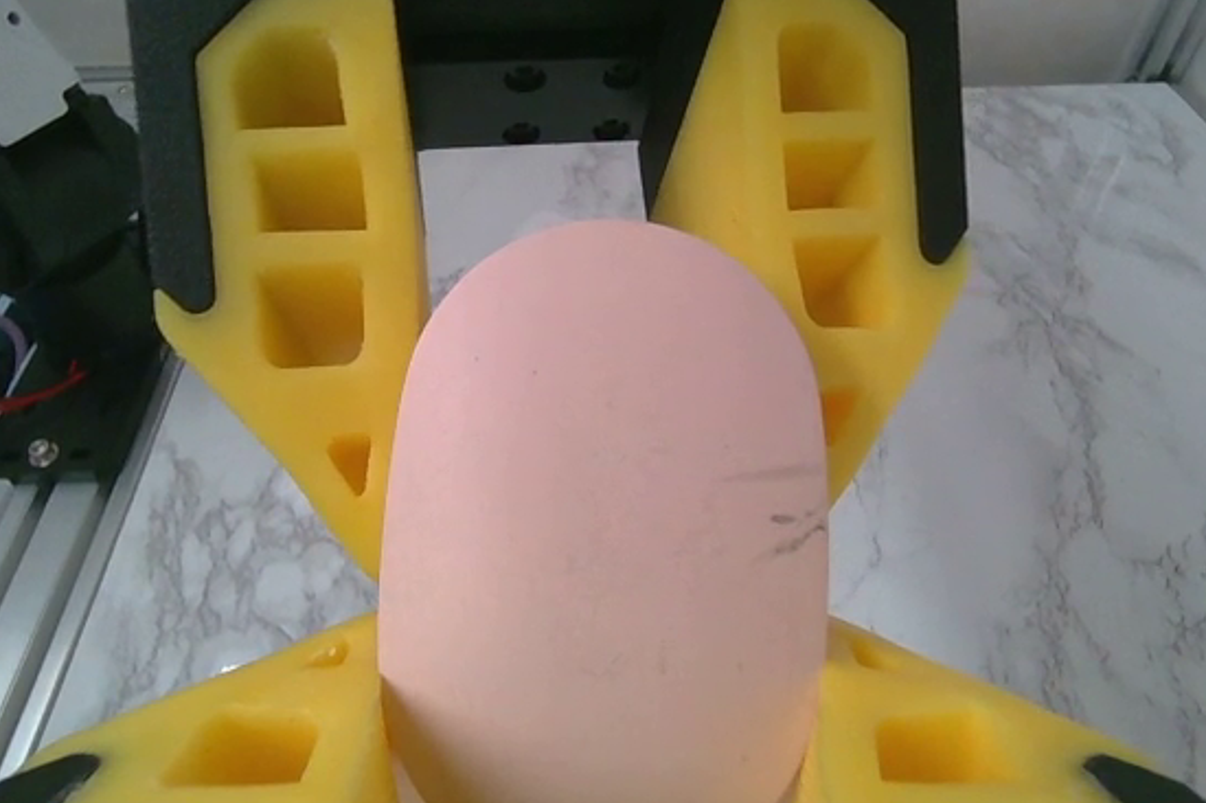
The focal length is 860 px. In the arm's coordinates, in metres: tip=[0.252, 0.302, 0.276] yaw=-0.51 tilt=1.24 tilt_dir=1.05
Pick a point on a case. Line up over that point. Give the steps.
Case: pixel (601, 525)
Where the gripper would land: (602, 652)
Error right in the picture ≈ -0.001 m
Error up in the picture ≈ 0.000 m
Picture right, in the arm's axes = (cos(yaw), sin(yaw)) = (cos(-0.51), sin(-0.51)) = (0.873, -0.488)
Picture up, in the arm's axes = (-sin(yaw), cos(yaw)) = (0.488, 0.873)
Move = error right × picture right + error up × picture up = -0.001 × (0.873, -0.488) + 0.000 × (0.488, 0.873) = (-0.001, 0.000) m
New position = tip + move = (0.252, 0.302) + (-0.001, 0.000) = (0.251, 0.302) m
Distance to move = √((-0.001)² + 0.000²) = 0.001 m
Lined up to begin with (within 0.02 m)? 0.001 < 0.02, so yes
